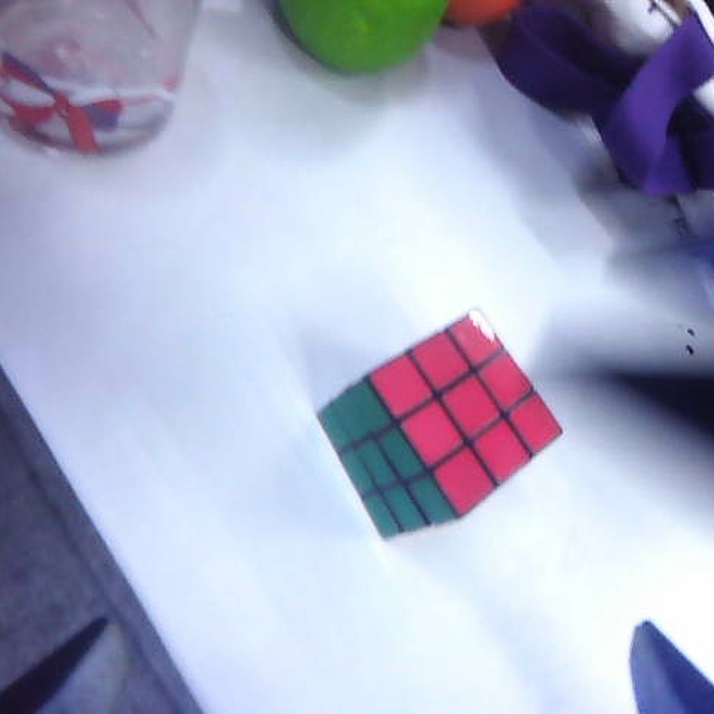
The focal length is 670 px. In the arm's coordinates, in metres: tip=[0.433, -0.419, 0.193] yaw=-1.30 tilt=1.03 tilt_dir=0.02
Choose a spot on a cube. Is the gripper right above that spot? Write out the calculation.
Cube: at (441, 424)
Where the gripper would land: (220, 671)
Gap right in the picture ≈ 0.052 m
Gap up in the picture ≈ 0.074 m
Picture right, in the arm's axes = (cos(yaw), sin(yaw)) = (cos(-1.30), sin(-1.30)) = (0.267, -0.964)
Picture up, in the arm's axes = (-sin(yaw), cos(yaw)) = (0.964, 0.267)
Move = gap right · picture right + gap up · picture up = 0.052 · (0.267, -0.964) + 0.074 · (0.964, 0.267) = (0.085, -0.030) m
Target = tip + move = (0.433, -0.419) + (0.085, -0.030) = (0.518, -0.449) m
Distance to move = √(0.085² + (-0.030)²) = 0.090 m
Lined up (within 0.02 m)? 0.090 ≥ 0.02, so no
